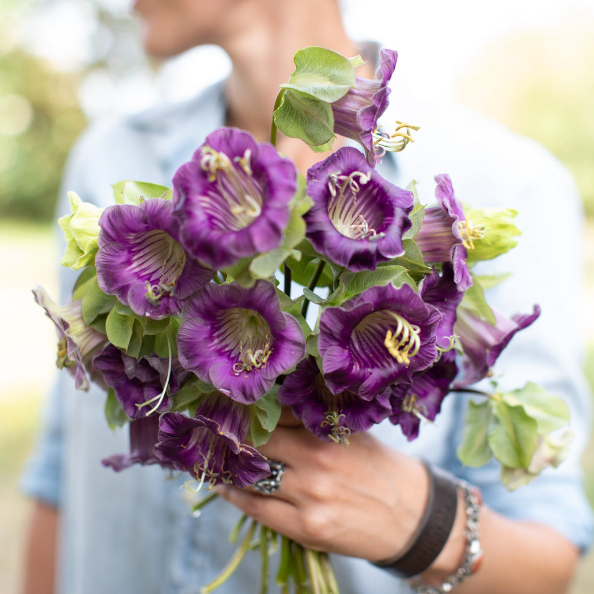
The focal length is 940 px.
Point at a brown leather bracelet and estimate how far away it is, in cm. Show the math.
Position in the image: (428, 527)
Endpoints: (404, 576), (452, 477)
Apparent size = sqrt((452 - 404)**2 + (576 - 477)**2) = 110 px
True size ~ 6.8 cm
Distance = focal length * true size / apparent size = 940 * 6.8 / 110 = 58.1 cm
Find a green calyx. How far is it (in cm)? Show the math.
Position in the image: (314, 96)
Endpoints: (299, 137), (330, 50)
Apparent size = sqrt((330 - 299)**2 + (137 - 50)**2) = 92 px
True size ~ 4.4 cm
Distance = focal length * true size / apparent size = 940 * 4.4 / 92 = 45.0 cm
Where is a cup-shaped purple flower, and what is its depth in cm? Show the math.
Position in the image: (232, 198)
Endpoints: (212, 265), (252, 136)
Apparent size = sqrt((252 - 212)**2 + (265 - 136)**2) = 135 px
True size ~ 5.9 cm
Distance = focal length * true size / apparent size = 940 * 5.9 / 135 = 41.1 cm
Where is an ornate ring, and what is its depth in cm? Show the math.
Position in the image: (271, 479)
Endpoints: (261, 493), (282, 462)
Apparent size = sqrt((282 - 261)**2 + (493 - 462)**2) = 37 px
True size ~ 2.1 cm
Distance = focal length * true size / apparent size = 940 * 2.1 / 37 = 53.4 cm
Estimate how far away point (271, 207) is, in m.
0.407
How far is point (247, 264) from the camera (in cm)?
41.9
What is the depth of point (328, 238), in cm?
42.5
